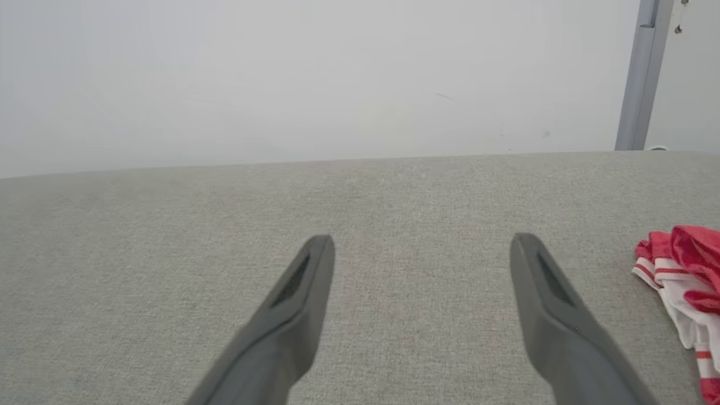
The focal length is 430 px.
Next: depth of the point at (446, 296) minus depth of the point at (613, 391). Answer in a sentence.
=> Along the depth axis, the point at (446, 296) lies beyond the point at (613, 391) by 218 mm.
Straight-line distance, the point at (430, 292) to the point at (613, 391)? Answer in a sentence.
=> The point at (430, 292) and the point at (613, 391) are 225 mm apart.
distance from the point at (446, 296) to the point at (68, 368)? Answer in a sentence.
=> A string stretched from the point at (446, 296) to the point at (68, 368) would measure 237 mm.
Let me know the depth of the point at (412, 47). Answer in a sentence.
=> The point at (412, 47) lies at roughly 591 mm from the camera.
Given the point at (430, 292) and the point at (20, 93), return the one closer to the camera. Answer in a sentence.
=> When the point at (430, 292) and the point at (20, 93) are compared by distance to the camera, the closer is the point at (430, 292).
Which would the camera see as farther away: the point at (68, 368) or the point at (520, 102)? Answer in a sentence.
=> Out of the point at (68, 368) and the point at (520, 102), the one further from the camera is the point at (520, 102).
